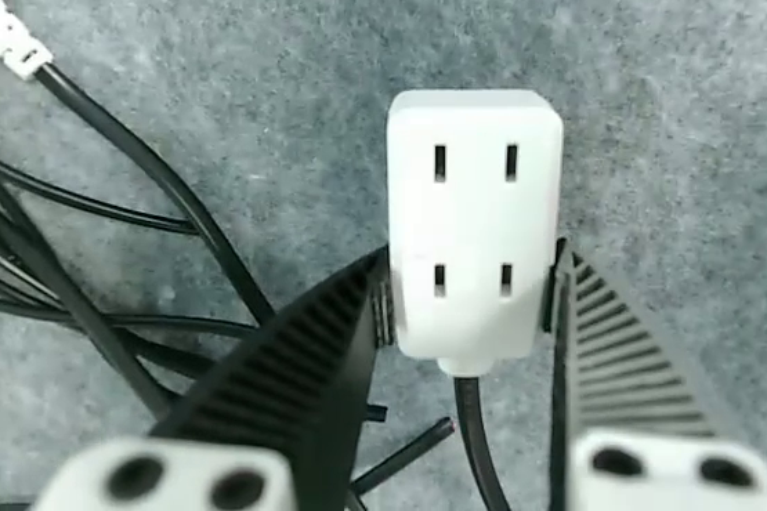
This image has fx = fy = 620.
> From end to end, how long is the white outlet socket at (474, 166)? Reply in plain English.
Tip to tip, the white outlet socket at (474, 166) measures about 0.059 metres.
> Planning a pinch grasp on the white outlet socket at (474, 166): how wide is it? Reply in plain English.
The real width of the white outlet socket at (474, 166) is roughly 0.032 metres.
